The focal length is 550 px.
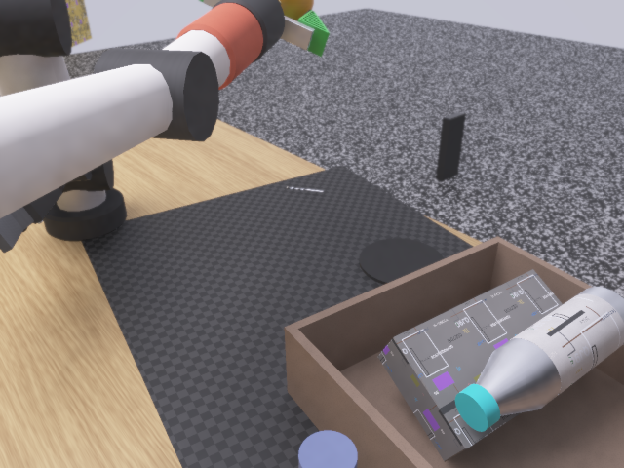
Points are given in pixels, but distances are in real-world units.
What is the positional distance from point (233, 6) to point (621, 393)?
1.564 ft

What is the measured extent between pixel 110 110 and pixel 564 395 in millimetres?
432

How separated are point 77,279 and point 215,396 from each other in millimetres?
265

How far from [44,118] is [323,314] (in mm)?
285

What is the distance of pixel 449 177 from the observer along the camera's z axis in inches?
91.49

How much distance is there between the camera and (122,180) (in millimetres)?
888

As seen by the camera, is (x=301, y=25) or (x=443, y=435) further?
(x=301, y=25)

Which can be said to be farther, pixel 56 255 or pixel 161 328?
pixel 56 255

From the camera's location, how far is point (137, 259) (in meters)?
0.686

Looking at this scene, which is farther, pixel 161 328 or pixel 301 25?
pixel 161 328

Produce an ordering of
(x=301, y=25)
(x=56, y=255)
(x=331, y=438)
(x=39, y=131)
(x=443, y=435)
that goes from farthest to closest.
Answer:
(x=56, y=255) → (x=301, y=25) → (x=443, y=435) → (x=331, y=438) → (x=39, y=131)

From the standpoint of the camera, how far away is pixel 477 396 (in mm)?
384

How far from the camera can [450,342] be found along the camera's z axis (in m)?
0.448

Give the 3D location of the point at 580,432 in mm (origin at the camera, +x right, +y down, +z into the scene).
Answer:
(219, 162, 450)

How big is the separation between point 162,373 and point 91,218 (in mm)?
287

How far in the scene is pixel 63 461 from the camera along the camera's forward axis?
43.6 cm

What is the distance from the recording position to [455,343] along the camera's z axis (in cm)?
44.8

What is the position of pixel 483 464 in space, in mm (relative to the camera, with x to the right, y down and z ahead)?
(132, 177, 426)

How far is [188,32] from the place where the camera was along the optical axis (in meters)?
0.435

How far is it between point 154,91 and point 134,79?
15 millimetres

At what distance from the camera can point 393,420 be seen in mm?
463

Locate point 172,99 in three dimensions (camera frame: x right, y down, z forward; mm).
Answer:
(-93, -89, 367)

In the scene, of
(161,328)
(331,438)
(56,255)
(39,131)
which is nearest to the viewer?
(39,131)
